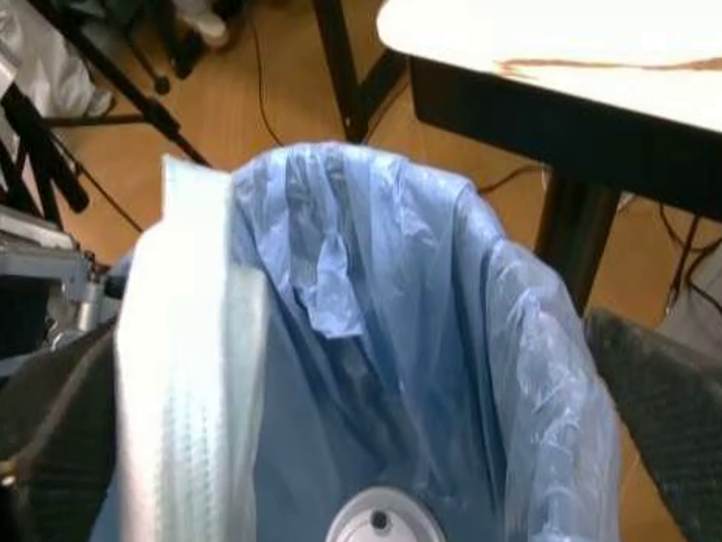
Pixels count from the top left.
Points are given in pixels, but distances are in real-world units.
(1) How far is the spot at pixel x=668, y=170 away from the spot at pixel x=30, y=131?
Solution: Somewhere around 80.9 centimeters.
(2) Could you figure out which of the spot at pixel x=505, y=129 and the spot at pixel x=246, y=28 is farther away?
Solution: I think the spot at pixel x=246, y=28.
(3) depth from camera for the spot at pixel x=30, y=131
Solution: The depth is 72.0 centimeters.
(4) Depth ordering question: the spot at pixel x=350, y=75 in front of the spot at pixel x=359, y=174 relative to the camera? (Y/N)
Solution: N
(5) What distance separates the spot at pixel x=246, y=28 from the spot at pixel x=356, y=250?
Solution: Roughly 194.7 centimeters in a straight line.
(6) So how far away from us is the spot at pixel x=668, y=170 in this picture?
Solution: About 22.5 centimeters from the camera.
